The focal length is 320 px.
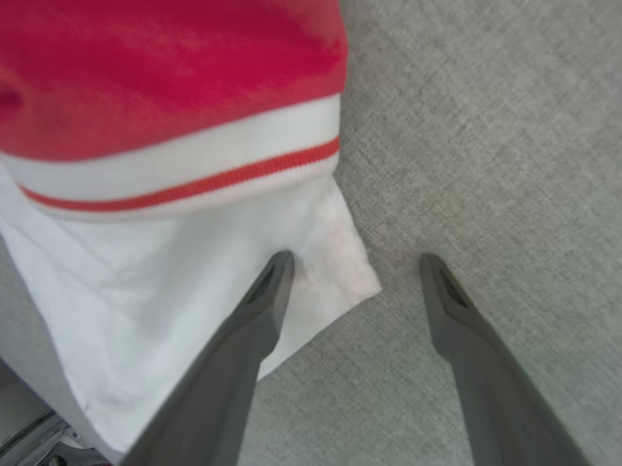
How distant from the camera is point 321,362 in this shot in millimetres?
109

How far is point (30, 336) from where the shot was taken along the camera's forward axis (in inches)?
5.99

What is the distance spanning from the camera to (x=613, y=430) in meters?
0.090

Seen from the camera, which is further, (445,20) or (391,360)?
(391,360)

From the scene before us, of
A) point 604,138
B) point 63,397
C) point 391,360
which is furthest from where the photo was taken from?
point 63,397

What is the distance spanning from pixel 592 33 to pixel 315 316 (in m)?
0.108

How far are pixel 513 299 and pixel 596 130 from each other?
0.163 feet

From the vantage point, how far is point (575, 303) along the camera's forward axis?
3.31 inches

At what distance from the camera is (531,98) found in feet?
0.246

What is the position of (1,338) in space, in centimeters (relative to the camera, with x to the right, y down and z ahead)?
(-14.6, 5.0, 15.8)

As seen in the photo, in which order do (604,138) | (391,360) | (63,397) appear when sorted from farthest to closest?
(63,397)
(391,360)
(604,138)

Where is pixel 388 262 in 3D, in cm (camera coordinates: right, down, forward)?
(2.3, 0.9, 9.4)

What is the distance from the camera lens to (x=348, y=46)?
0.273 ft

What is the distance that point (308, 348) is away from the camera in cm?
10.9

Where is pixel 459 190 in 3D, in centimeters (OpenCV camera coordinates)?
(4.1, -1.2, 8.4)

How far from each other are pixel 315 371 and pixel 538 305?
7.4 centimetres

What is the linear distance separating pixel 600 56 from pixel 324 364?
0.384ft

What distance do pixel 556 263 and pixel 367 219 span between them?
5.5 centimetres

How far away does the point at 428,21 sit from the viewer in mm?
76

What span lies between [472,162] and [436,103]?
1.8 centimetres

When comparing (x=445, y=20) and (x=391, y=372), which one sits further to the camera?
(x=391, y=372)

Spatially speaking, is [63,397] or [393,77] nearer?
[393,77]

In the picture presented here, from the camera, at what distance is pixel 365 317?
102 mm
